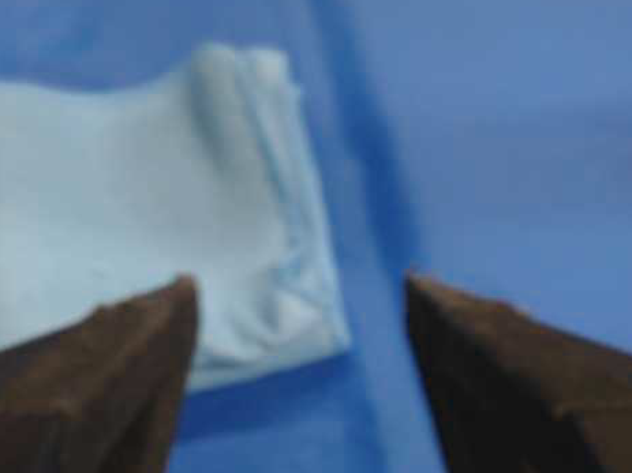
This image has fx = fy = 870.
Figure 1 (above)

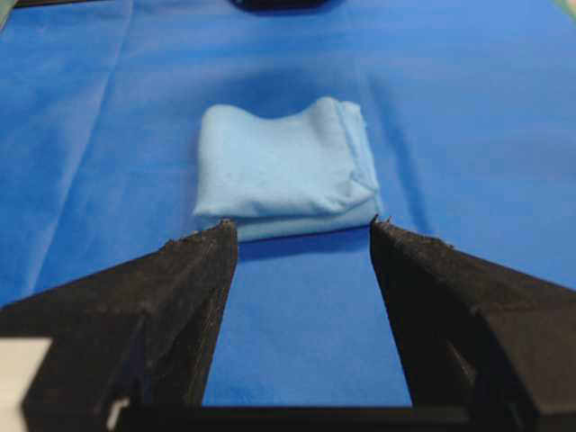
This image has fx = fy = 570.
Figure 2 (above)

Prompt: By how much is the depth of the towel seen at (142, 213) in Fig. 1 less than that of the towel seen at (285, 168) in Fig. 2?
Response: 11.2 cm

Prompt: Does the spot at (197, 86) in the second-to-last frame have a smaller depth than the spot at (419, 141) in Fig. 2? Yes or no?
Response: yes

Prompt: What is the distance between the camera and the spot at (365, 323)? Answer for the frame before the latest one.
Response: 33.5 cm

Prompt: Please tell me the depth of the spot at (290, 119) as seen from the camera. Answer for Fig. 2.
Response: 51.7 cm

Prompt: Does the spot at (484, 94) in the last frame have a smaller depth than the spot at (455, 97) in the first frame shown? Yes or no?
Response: no

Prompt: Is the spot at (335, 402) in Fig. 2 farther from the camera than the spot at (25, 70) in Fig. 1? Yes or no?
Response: no

